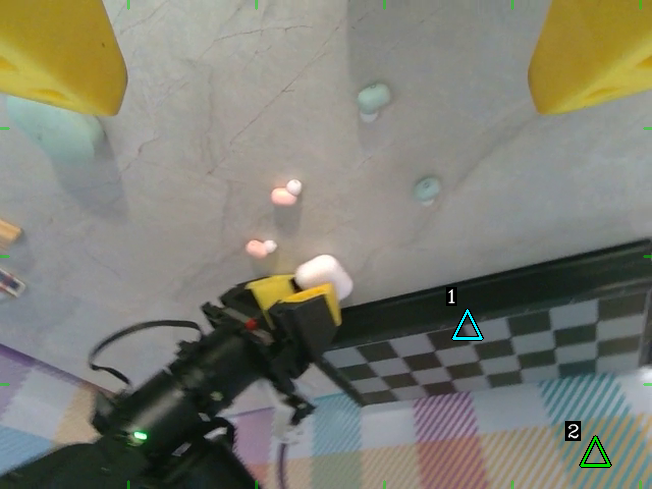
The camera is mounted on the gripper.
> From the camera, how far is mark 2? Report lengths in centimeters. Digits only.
45.0
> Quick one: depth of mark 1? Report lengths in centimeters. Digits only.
39.6
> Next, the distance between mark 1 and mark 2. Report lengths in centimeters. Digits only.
23.5
